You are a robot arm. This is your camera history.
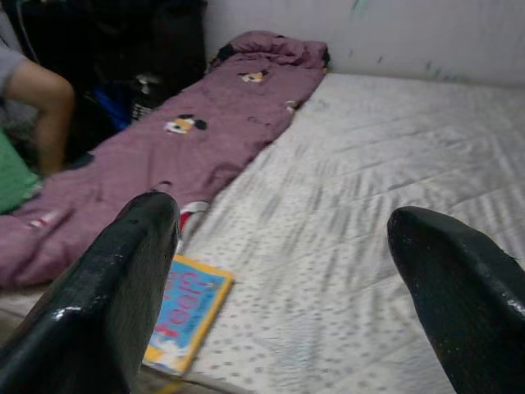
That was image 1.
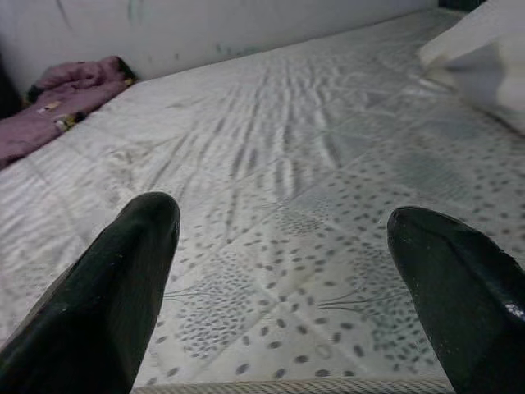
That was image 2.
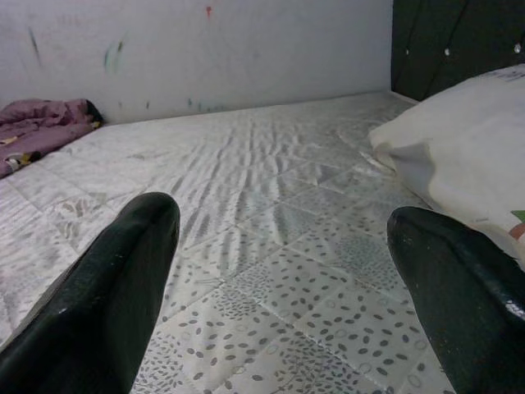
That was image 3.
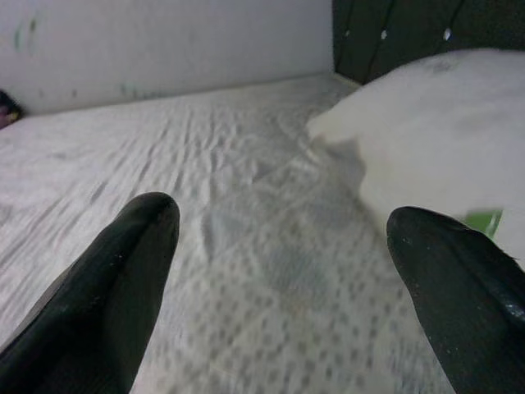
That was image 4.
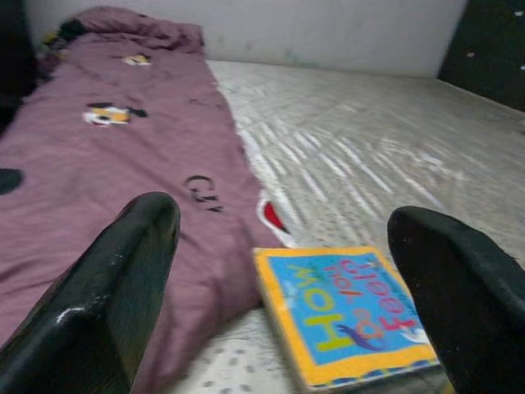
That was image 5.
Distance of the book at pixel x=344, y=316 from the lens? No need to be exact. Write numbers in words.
Thirty-four centimetres
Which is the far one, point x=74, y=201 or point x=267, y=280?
Point x=74, y=201
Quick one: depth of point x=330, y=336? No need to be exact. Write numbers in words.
Thirty-one centimetres
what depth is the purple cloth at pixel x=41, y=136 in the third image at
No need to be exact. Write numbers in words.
One hundred twenty-five centimetres
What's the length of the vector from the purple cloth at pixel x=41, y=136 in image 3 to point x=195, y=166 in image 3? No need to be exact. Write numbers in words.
Eighty-three centimetres
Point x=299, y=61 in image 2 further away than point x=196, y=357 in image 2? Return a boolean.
True
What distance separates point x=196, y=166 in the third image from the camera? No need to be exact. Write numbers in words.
Eighty centimetres
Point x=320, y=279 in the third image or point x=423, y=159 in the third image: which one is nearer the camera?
Point x=320, y=279 in the third image
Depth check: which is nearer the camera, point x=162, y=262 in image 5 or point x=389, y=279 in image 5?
Point x=162, y=262 in image 5
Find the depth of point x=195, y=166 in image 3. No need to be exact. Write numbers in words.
Eighty centimetres
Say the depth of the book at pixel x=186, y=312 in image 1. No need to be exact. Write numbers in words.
Forty-seven centimetres
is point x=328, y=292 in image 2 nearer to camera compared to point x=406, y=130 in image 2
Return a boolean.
True
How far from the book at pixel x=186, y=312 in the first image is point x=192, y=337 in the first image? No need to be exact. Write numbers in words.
Four centimetres
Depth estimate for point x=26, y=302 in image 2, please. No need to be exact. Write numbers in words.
Thirty-six centimetres
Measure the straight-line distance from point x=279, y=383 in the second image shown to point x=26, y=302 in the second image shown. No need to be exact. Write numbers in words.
Thirty centimetres
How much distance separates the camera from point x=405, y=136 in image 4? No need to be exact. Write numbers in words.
Thirty-seven centimetres
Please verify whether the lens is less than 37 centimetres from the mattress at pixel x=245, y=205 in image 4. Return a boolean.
False
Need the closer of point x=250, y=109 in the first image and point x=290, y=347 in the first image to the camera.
Point x=290, y=347 in the first image
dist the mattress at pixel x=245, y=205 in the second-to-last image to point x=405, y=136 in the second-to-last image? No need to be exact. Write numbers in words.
Twenty-five centimetres
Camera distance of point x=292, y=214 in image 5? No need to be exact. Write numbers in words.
Fifty-two centimetres
